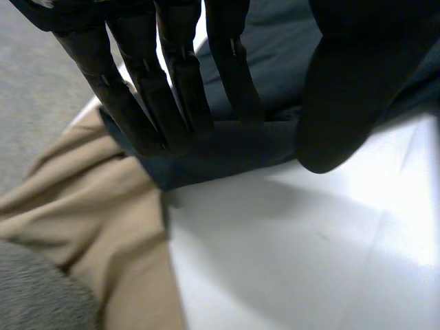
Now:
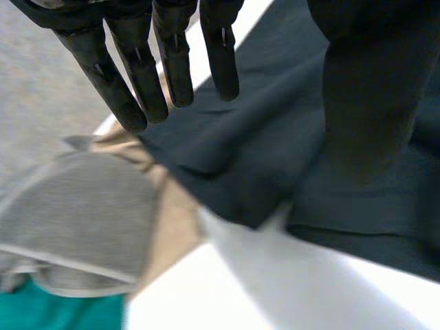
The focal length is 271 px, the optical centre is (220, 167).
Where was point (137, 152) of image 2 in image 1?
[56, 226]
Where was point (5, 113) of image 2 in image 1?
out of view
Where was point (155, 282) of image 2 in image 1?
out of view
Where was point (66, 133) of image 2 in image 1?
out of view
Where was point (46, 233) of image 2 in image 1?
out of view
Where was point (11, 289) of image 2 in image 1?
out of view
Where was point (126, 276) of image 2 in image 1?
out of view
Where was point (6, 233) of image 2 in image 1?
out of view
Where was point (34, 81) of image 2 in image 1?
out of view
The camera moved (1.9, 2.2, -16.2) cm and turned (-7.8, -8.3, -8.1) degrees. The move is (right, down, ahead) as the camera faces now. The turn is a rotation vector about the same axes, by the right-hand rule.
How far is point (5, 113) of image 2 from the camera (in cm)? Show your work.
Same point in image 1: out of view, so can't triangulate
Depth ≈ 56.3 cm
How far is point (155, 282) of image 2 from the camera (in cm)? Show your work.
Same point in image 1: out of view, so can't triangulate
Depth ≈ 28.8 cm
